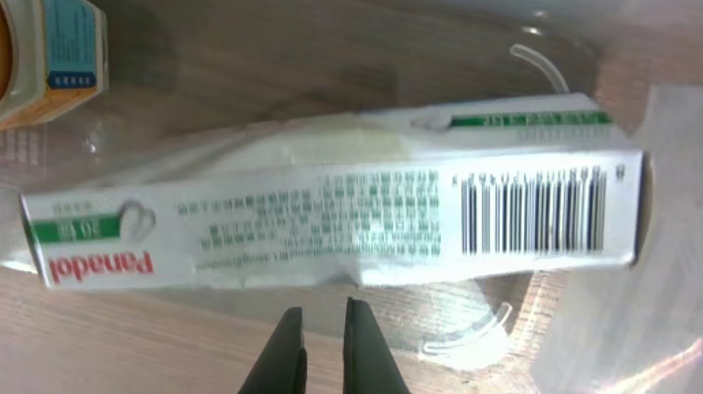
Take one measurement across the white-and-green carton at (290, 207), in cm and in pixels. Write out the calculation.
True size ≈ 12.3 cm
Edge pixels: (28, 231), (642, 175)
Size in the image = √((642 - 28)² + (231 - 175)²) = 617 px
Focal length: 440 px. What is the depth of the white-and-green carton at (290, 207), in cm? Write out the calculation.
Depth = focal length × true size / size in the image = 440 × 12.3 / 617 = 8.8 cm
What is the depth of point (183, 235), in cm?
9.0
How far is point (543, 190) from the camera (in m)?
0.08
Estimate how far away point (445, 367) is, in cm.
15.2
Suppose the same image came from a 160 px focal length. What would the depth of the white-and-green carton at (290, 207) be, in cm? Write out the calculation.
Depth = focal length × true size / size in the image = 160 × 12.3 / 617 = 3.2 cm
